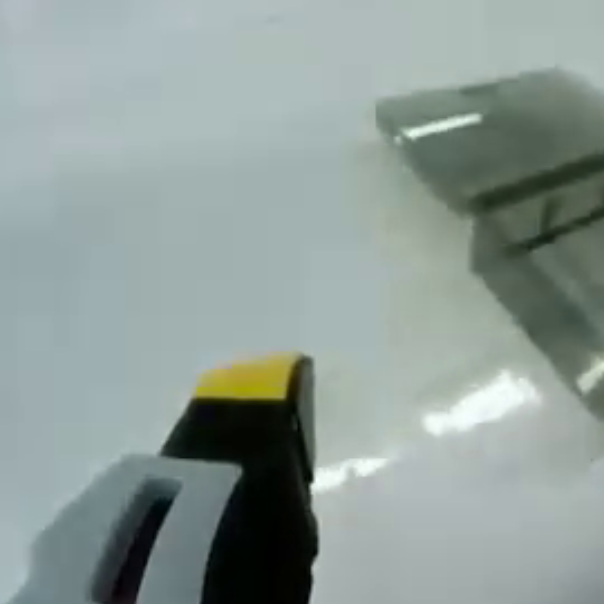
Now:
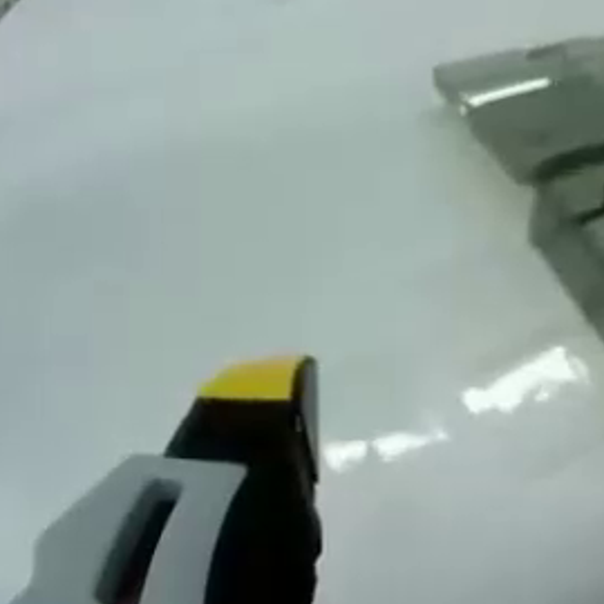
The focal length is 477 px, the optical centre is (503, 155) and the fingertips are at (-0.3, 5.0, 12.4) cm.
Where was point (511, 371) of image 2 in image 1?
[460, 392]
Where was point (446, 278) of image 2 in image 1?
[393, 306]
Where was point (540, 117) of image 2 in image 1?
[476, 150]
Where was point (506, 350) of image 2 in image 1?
[454, 372]
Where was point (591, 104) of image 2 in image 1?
[525, 137]
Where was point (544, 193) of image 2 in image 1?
[484, 223]
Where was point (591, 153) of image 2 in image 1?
[527, 184]
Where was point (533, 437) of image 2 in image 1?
[491, 453]
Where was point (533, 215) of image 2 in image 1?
[474, 245]
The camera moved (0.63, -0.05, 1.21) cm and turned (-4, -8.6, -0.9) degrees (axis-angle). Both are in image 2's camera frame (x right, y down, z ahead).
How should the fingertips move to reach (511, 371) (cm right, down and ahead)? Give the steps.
Same point in image 1: (460, 392)
Lens distortion: too large to triangulate
Depth by eye ≈ 18.6 cm
Right of the camera ≈ 0.3 cm
Down from the camera ≈ 9.1 cm
Offset = (right, down, depth) - fingertips = (0.3, 9.1, 18.6) - (-0.3, 5.0, 12.4) = (0.6, 4.1, 6.2) cm
If I closed now, would that point be between the fingertips? no
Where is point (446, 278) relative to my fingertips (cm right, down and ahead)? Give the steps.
Same point in image 1: (393, 306)
Lens distortion: too large to triangulate
Depth by eye ≈ 21.9 cm
Right of the camera ≈ -2.7 cm
Down from the camera ≈ 5.8 cm
Offset = (right, down, depth) - fingertips = (-2.7, 5.8, 21.9) - (-0.3, 5.0, 12.4) = (-2.4, 0.8, 9.5) cm
If I closed now, would that point be between the fingertips? no
